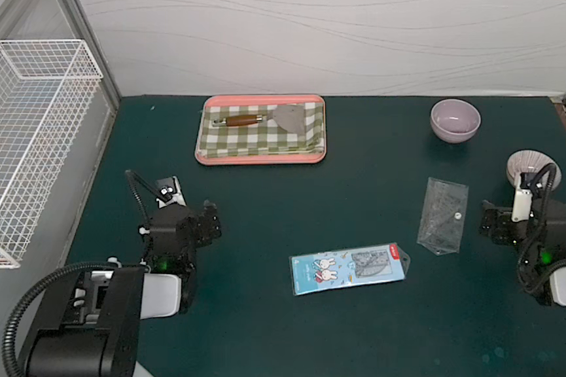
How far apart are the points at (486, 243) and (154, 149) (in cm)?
76.2
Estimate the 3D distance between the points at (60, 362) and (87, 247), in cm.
57.6
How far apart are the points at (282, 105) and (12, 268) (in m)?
0.710
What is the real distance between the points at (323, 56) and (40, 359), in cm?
86.2
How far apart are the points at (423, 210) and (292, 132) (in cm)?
36.1
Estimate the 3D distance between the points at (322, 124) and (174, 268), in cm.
53.7
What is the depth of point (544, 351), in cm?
84.3
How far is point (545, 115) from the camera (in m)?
1.233
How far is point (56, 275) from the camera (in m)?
0.473
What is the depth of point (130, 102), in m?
1.218
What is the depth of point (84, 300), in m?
0.523
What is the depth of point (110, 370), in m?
0.447
